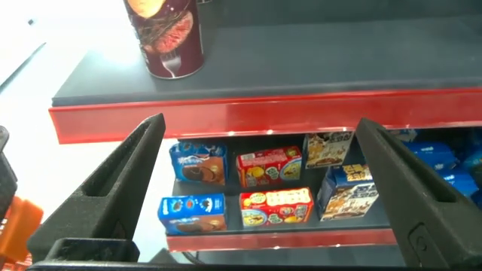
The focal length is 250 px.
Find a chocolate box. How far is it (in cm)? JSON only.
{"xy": [190, 214], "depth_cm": 49.1}
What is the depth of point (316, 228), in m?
0.550
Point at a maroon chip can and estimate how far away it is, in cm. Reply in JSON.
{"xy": [164, 19], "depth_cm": 21.7}
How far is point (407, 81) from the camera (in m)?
0.241
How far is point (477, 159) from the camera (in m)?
0.578
